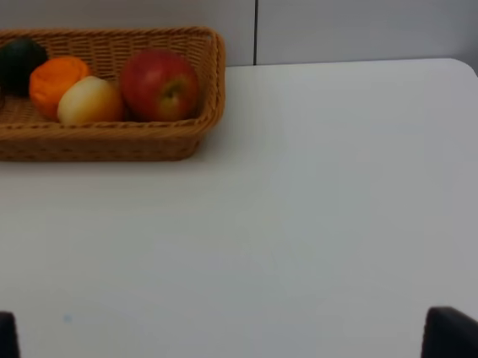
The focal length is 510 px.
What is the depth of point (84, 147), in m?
0.532
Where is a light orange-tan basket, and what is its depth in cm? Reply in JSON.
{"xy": [90, 146], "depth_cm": 53.0}
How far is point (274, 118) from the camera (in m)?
0.609
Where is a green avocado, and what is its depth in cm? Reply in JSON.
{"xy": [16, 62], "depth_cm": 59.4}
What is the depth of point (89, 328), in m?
0.424
